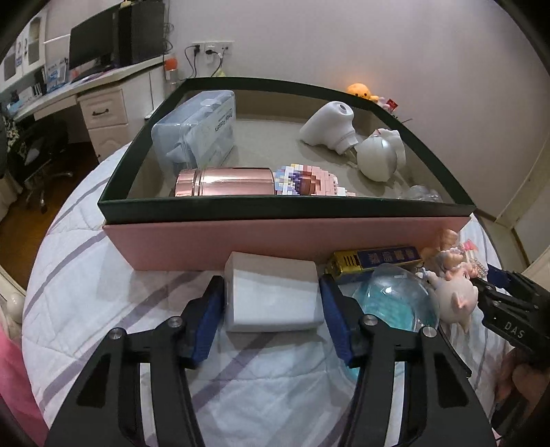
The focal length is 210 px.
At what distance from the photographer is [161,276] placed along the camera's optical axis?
0.114m

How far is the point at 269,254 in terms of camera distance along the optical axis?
0.117m

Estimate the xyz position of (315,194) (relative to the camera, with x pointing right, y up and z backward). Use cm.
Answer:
(3.1, 2.2, -14.1)

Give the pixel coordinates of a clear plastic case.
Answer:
(198,132)

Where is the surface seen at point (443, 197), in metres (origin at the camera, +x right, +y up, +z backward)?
(0.180, 0.030, -0.163)

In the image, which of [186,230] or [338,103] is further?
[338,103]

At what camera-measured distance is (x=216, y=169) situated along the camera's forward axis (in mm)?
111

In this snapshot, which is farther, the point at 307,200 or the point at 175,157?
the point at 175,157

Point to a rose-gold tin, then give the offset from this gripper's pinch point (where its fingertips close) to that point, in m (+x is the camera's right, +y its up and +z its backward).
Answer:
[223, 181], offset (-0.024, 0.058, 0.025)

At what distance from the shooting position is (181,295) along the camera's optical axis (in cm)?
10.9

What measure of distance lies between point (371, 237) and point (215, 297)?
0.095 metres

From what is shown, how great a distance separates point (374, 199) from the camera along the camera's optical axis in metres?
0.097

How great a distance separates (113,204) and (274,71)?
1268 mm

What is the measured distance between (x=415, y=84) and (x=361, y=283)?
150.1 centimetres

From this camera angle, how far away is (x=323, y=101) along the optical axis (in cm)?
26.0

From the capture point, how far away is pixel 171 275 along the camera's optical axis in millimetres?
116

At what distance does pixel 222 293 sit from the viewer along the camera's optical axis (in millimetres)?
106

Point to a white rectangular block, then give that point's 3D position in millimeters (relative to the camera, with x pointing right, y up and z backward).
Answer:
[272,296], at (1, -34, -99)

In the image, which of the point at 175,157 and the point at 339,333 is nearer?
the point at 339,333

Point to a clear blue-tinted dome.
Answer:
[395, 299]

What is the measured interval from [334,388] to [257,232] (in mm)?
96
